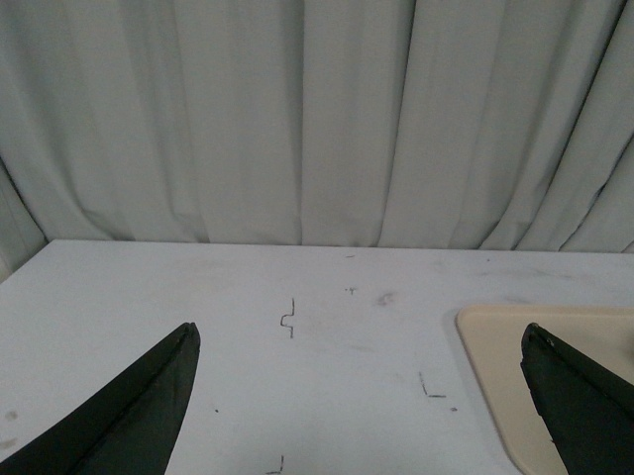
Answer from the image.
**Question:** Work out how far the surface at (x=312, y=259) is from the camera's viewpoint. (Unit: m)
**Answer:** approximately 0.589 m

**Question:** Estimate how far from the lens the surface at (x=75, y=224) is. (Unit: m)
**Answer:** approximately 0.606 m

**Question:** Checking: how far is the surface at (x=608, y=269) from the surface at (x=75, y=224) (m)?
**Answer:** approximately 0.807 m

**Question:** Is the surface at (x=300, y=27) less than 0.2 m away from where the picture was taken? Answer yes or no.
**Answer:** no

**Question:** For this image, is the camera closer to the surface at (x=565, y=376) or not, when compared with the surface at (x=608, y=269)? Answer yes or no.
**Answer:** yes

